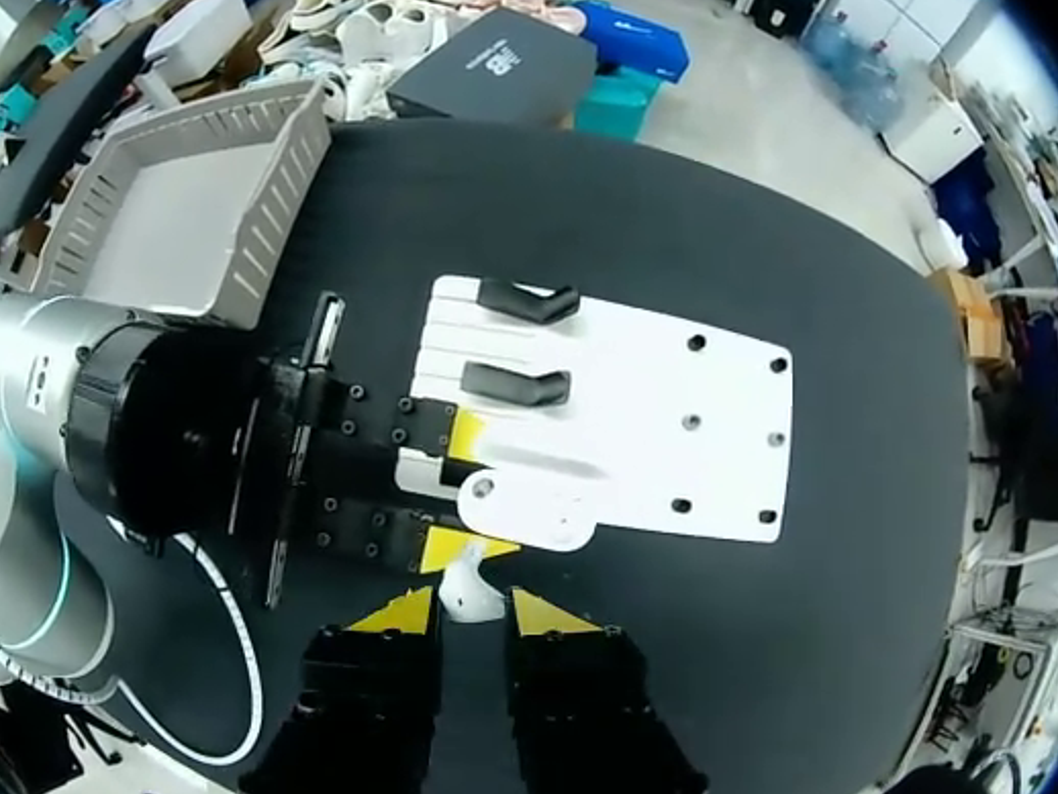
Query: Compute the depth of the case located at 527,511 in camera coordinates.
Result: about 14.8 centimetres
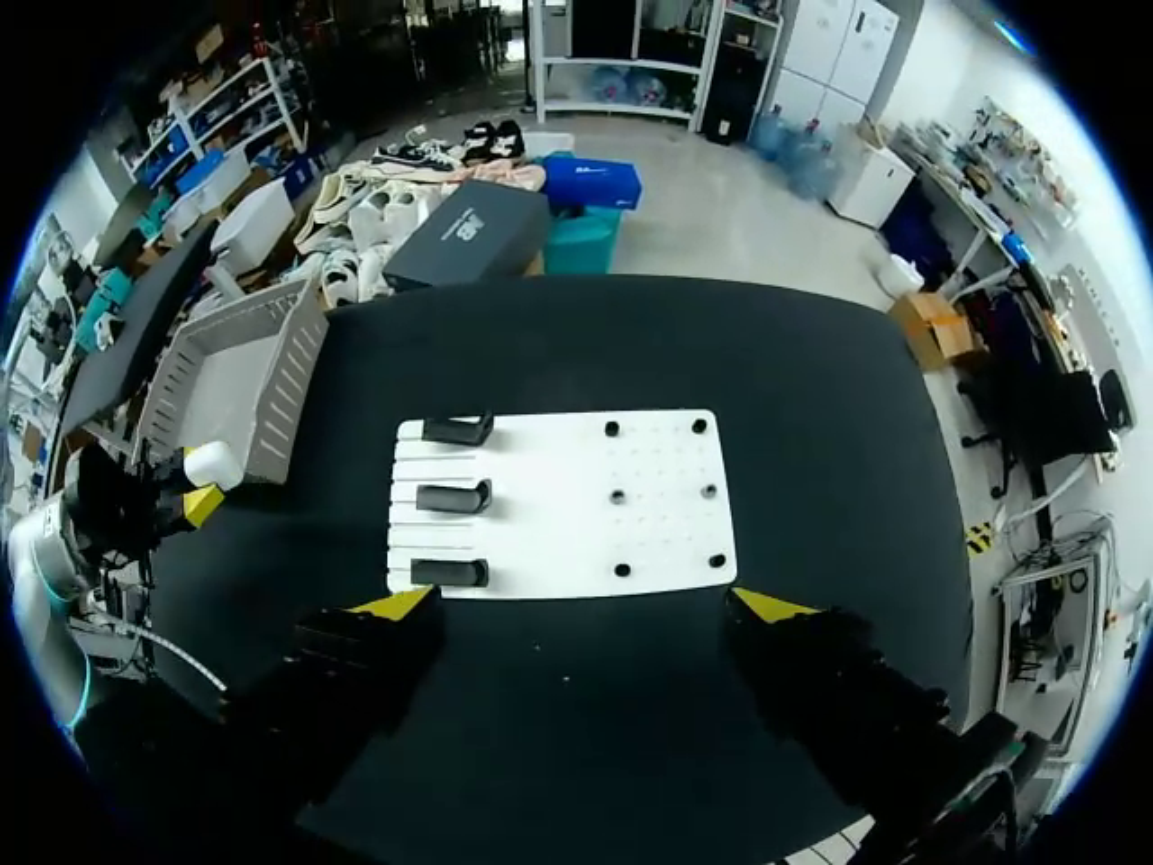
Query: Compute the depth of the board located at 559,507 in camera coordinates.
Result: about 31.1 centimetres
